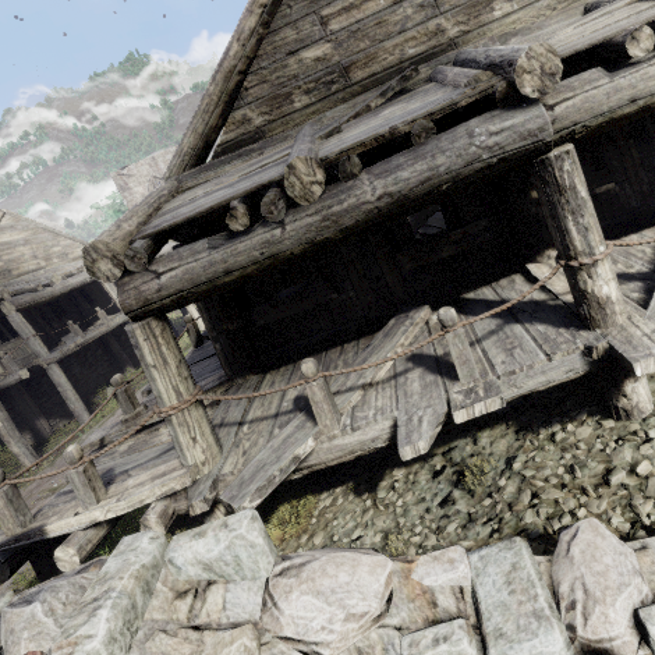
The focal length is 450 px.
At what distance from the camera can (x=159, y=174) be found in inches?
1365

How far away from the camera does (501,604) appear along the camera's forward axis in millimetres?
2932

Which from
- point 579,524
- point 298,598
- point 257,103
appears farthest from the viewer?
point 257,103

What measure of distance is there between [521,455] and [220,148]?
581 cm

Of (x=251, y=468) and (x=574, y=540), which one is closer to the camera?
(x=574, y=540)

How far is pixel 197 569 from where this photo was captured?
10.7ft

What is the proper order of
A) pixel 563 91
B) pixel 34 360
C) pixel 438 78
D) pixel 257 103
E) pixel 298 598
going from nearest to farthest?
pixel 298 598, pixel 563 91, pixel 438 78, pixel 257 103, pixel 34 360

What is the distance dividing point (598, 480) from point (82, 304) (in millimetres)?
22233

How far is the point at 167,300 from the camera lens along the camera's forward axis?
15.6ft

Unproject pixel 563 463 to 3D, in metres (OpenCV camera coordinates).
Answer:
(2.41, 1.36, 4.46)

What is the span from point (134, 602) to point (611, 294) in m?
4.43

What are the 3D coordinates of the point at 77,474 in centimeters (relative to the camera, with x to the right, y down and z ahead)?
(-271, 158, 539)

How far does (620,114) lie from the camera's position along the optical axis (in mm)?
3699

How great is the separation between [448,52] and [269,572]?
6319mm

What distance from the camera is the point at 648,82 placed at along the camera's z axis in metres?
3.53

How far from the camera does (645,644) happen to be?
2740mm

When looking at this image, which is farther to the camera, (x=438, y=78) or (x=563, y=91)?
(x=438, y=78)

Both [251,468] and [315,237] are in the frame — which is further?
[251,468]

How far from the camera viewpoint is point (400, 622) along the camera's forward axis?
3001 millimetres

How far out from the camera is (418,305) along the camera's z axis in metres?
6.51

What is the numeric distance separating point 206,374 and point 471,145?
6257mm

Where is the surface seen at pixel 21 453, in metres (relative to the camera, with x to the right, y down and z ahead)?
(-9.26, 3.75, 15.12)

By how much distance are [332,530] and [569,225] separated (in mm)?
4537
